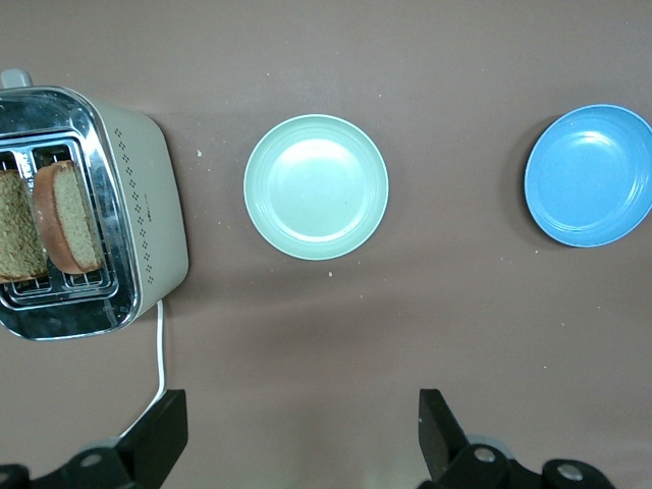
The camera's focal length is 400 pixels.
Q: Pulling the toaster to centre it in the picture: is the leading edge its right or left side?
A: right
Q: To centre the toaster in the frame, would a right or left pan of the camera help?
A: left
